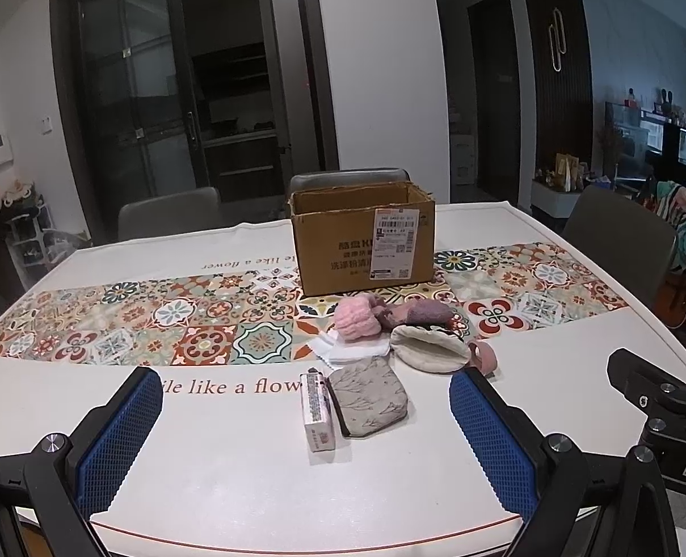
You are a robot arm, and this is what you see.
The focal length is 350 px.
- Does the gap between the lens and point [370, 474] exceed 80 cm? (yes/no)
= no
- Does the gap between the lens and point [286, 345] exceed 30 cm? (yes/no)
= yes
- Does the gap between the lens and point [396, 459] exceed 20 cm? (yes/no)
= yes
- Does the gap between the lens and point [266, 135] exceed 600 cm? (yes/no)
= no
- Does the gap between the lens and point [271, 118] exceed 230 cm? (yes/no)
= yes
